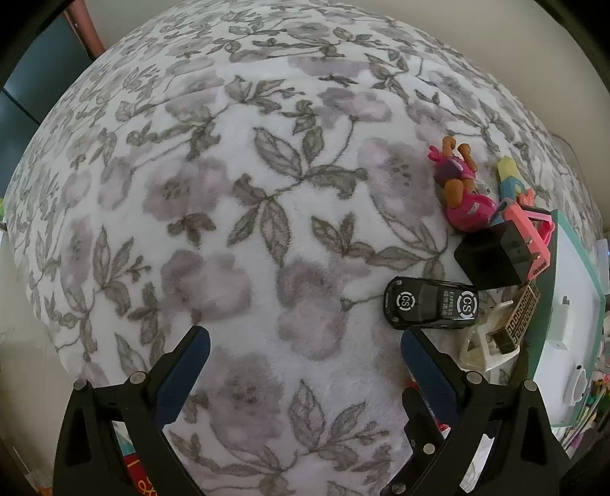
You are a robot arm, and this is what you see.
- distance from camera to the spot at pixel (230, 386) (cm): 14
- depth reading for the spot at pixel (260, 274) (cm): 15
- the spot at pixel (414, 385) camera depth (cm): 14
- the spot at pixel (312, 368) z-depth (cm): 14
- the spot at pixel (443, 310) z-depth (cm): 12
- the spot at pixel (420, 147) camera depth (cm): 17
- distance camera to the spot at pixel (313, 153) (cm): 16
